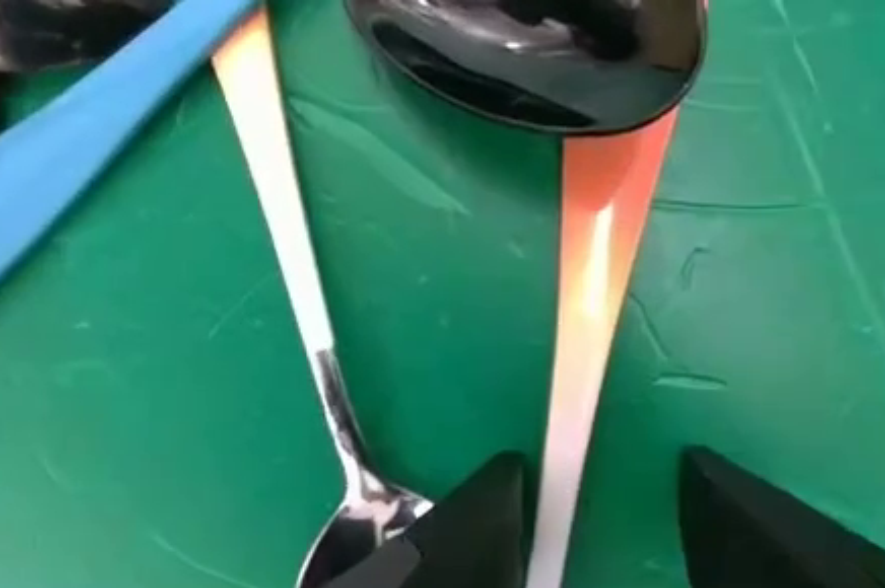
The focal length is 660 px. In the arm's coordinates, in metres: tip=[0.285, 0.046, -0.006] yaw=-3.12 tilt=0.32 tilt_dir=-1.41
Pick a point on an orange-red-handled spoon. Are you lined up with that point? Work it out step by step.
Orange-red-handled spoon: at (585, 305)
Where the gripper would land: (602, 476)
Gap right in the image ≈ -0.003 m
Gap up in the image ≈ 0.029 m
Image right, in the arm's axes = (cos(yaw), sin(yaw)) = (cos(-3.12), sin(-3.12)) = (-1.000, -0.022)
Image up, in the arm's axes = (-sin(yaw), cos(yaw)) = (0.022, -1.000)
Move = gap right × image right + gap up × image up = -0.003 × (-1.000, -0.022) + 0.029 × (0.022, -1.000) = (0.004, -0.029) m
Target = tip + move = (0.285, 0.046) + (0.004, -0.029) = (0.289, 0.017) m
Length of the move = √(0.004² + (-0.029)²) = 0.029 m
Lined up (within 0.02 m)? 0.029 ≥ 0.02, so no
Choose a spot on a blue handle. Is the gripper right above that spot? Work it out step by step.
Blue handle: at (49, 171)
Where the gripper would land: (602, 476)
Gap right in the image ≈ -0.090 m
Gap up in the image ≈ 0.050 m
Image right, in the arm's axes = (cos(yaw), sin(yaw)) = (cos(-3.12), sin(-3.12)) = (-1.000, -0.022)
Image up, in the arm's axes = (-sin(yaw), cos(yaw)) = (0.022, -1.000)
Move = gap right × image right + gap up × image up = -0.090 × (-1.000, -0.022) + 0.050 × (0.022, -1.000) = (0.091, -0.048) m
Target = tip + move = (0.285, 0.046) + (0.091, -0.048) = (0.376, -0.002) m
Length of the move = √(0.091² + (-0.048)²) = 0.103 m
Lined up (within 0.02 m)? 0.103 ≥ 0.02, so no
